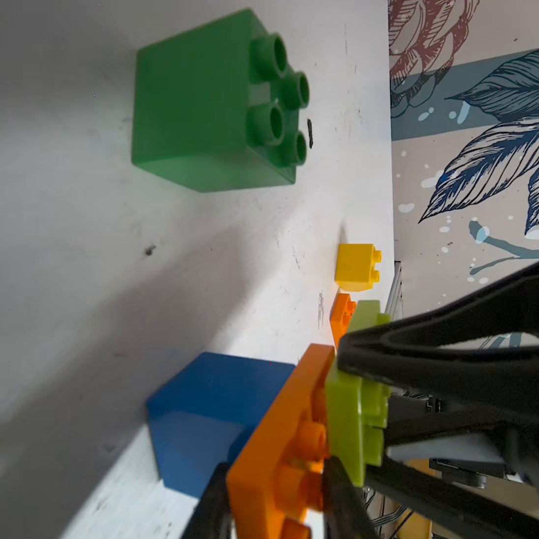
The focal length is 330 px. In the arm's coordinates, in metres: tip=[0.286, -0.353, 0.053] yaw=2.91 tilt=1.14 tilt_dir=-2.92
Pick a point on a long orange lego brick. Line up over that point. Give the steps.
Long orange lego brick: at (279, 456)
Spot straight below the gripper: (203, 451)
Offset right in the picture ≈ -0.016 m (measured parallel to the ground, though from here the point appears right of the landing spot)
Offset up in the picture ≈ 0.015 m
Picture right, in the arm's axes = (cos(yaw), sin(yaw)) = (cos(2.91), sin(2.91)) = (-0.973, 0.230)
Picture up, in the arm's axes = (-sin(yaw), cos(yaw)) = (-0.230, -0.973)
Move = offset right × picture right + offset up × picture up = -0.016 × (-0.973, 0.230) + 0.015 × (-0.230, -0.973) = (0.012, -0.018) m
New position = tip + move = (0.286, -0.353) + (0.012, -0.018) = (0.298, -0.371) m
Length of the move = √(0.012² + (-0.018)²) = 0.022 m
Lined up before moving (within 0.02 m)? 0.022 ≥ 0.02, so no
